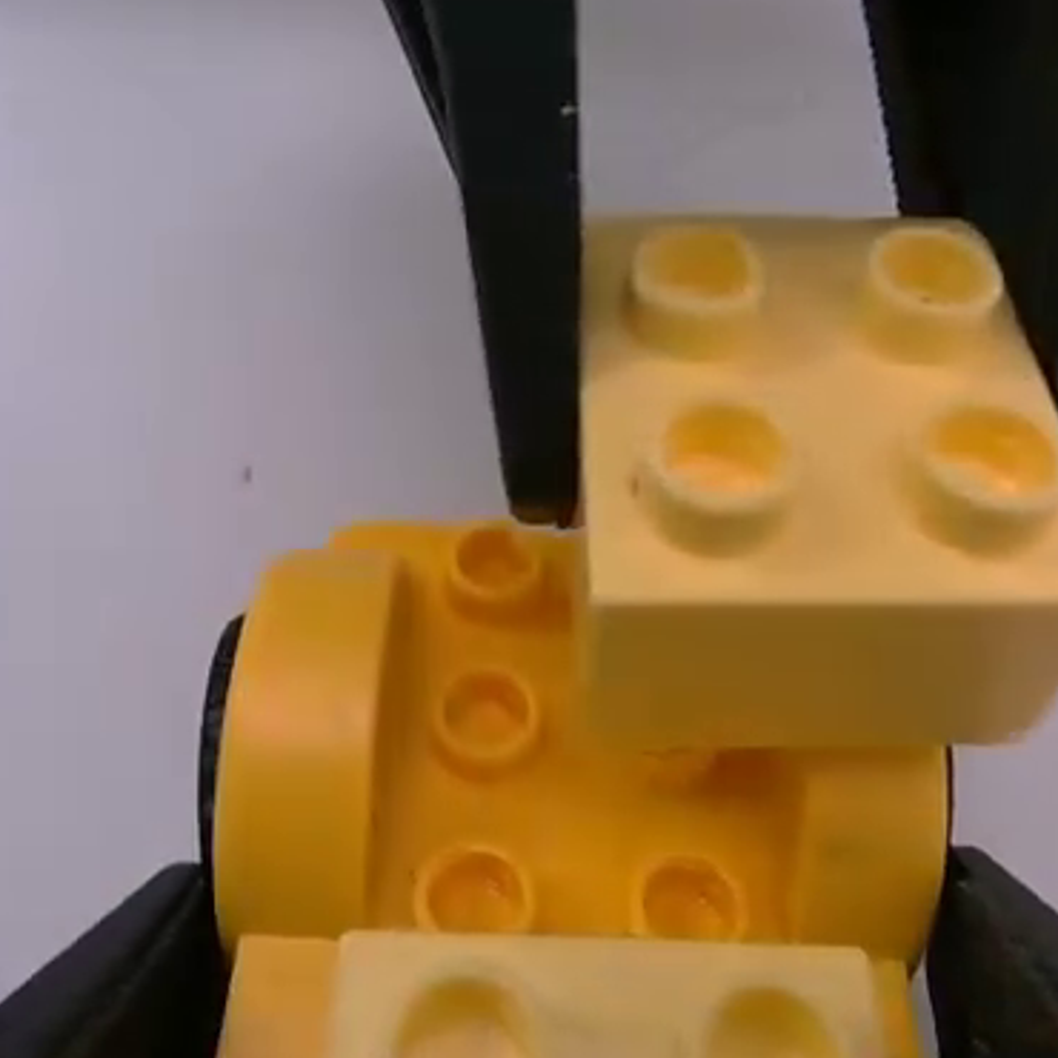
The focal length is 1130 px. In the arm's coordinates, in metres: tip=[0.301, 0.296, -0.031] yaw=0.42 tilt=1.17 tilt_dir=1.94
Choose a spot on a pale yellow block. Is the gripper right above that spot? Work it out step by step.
Pale yellow block: pixel (819, 633)
Spot straight below the gripper: (569, 927)
Gap right in the image ≈ 0.011 m
Gap up in the image ≈ 0.004 m
Image right, in the arm's axes = (cos(yaw), sin(yaw)) = (cos(0.42), sin(0.42)) = (0.913, 0.408)
Image up, in the arm's axes = (-sin(yaw), cos(yaw)) = (-0.408, 0.913)
Move = gap right × image right + gap up × image up = 0.011 × (0.913, 0.408) + 0.004 × (-0.408, 0.913) = (0.008, 0.008) m
Goal = tip + move = (0.301, 0.296) + (0.008, 0.008) = (0.309, 0.304) m
Length of the move = √(0.008² + 0.008²) = 0.011 m
Lined up (within 0.02 m)? 0.011 < 0.02, so yes
